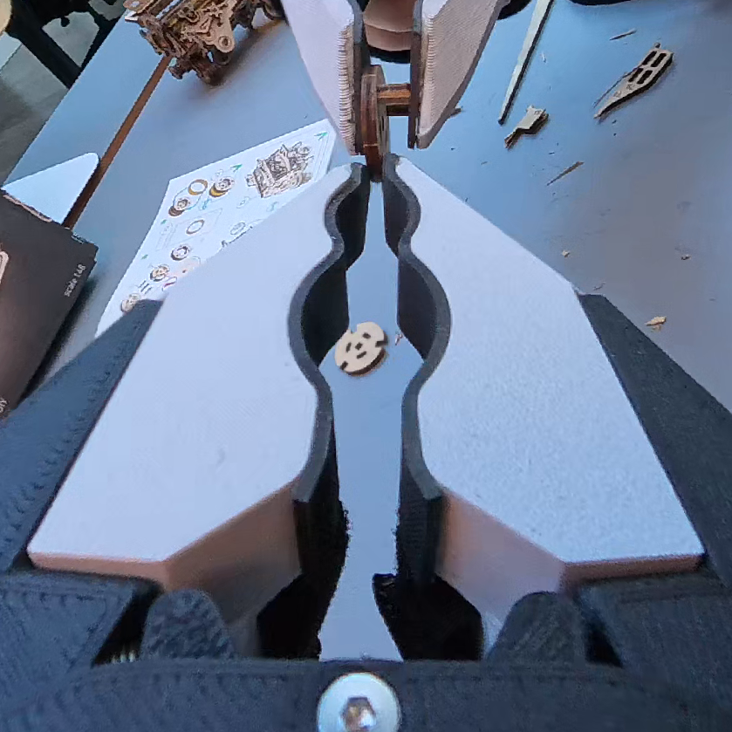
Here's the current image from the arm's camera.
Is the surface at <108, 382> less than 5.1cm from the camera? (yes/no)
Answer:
No
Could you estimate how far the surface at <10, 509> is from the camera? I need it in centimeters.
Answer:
~7.4cm
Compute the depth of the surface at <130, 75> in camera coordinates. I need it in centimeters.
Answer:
~66.2cm
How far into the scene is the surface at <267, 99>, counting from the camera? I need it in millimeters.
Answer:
~482mm
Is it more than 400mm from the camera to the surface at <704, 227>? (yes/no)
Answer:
No
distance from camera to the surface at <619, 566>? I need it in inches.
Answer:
~2.7in
